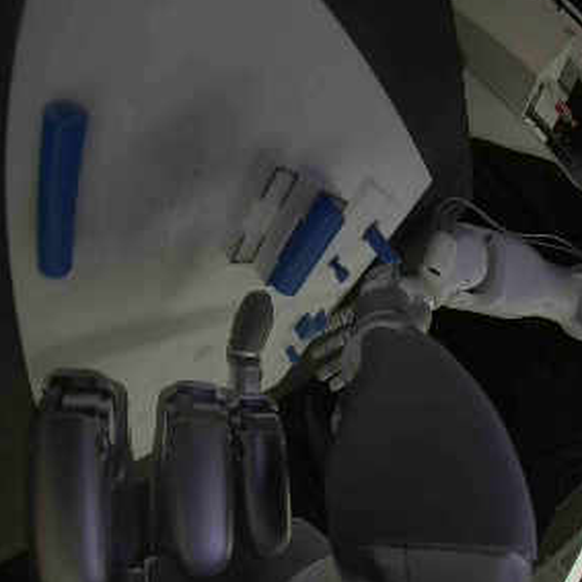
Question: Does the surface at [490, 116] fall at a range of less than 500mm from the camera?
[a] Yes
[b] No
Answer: b

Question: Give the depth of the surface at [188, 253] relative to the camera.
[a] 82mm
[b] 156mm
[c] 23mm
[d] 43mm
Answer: b

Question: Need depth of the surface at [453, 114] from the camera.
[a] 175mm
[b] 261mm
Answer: b

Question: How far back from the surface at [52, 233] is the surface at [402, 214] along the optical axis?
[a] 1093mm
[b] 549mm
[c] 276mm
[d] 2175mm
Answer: c

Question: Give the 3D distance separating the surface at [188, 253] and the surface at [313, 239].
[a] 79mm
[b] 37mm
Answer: a

